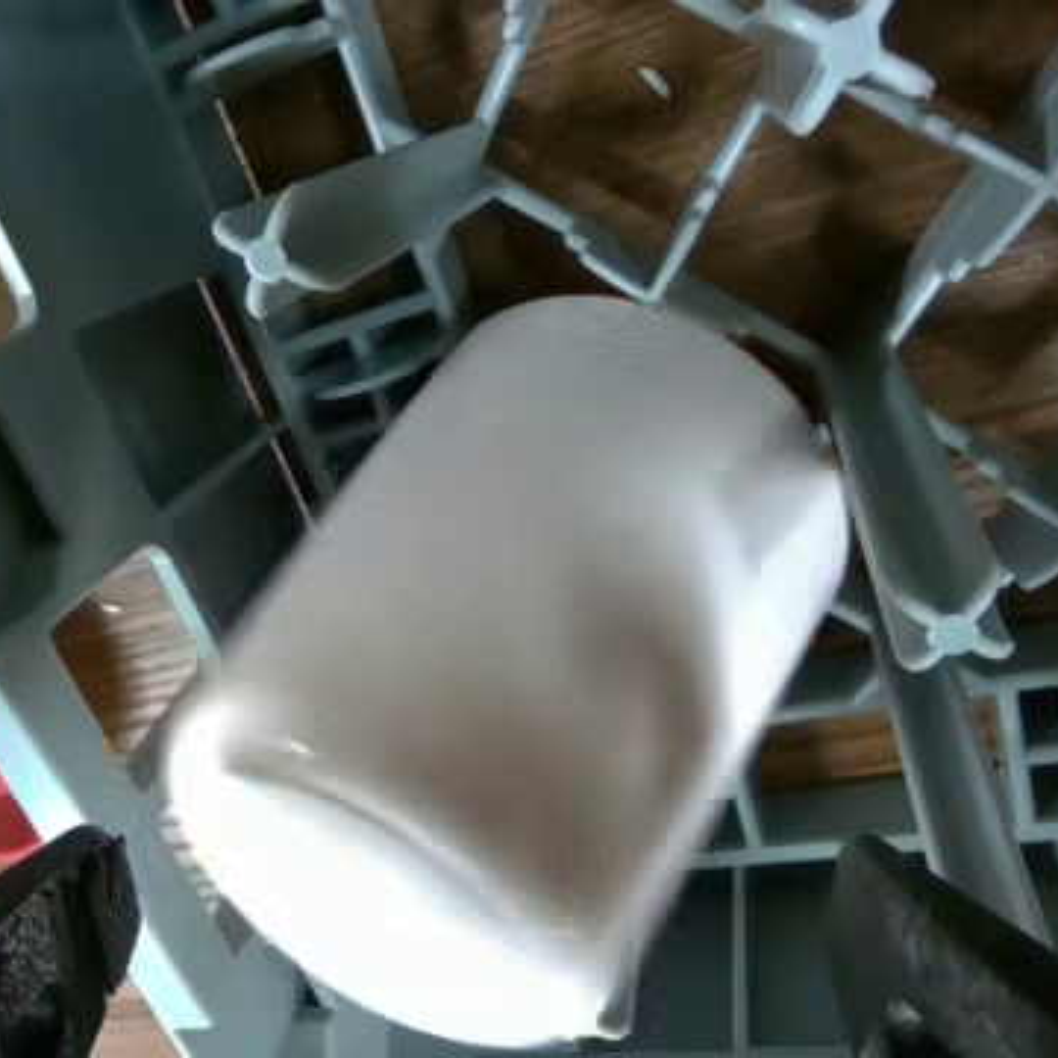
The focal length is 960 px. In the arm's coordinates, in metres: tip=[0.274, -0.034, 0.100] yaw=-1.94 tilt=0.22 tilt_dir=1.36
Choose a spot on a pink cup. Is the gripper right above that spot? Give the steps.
Pink cup: pixel (509, 648)
Going straight down, the gripper lands at: (467, 876)
Gap right in the picture ~ 0.000 m
Gap up in the picture ~ 0.016 m
Picture right, in the arm's axes = (cos(yaw), sin(yaw)) = (cos(-1.94), sin(-1.94)) = (-0.361, -0.933)
Picture up, in the arm's axes = (-sin(yaw), cos(yaw)) = (0.933, -0.361)
Move = gap right * picture right + gap up * picture up = 0.000 * (-0.361, -0.933) + 0.016 * (0.933, -0.361) = (0.015, -0.006) m
Target = tip + move = (0.274, -0.034) + (0.015, -0.006) = (0.289, -0.040) m
Length of the move = sqrt(0.015**2 + (-0.006)**2) = 0.016 m
Lined up (within 0.02 m)? 0.016 < 0.02, so yes
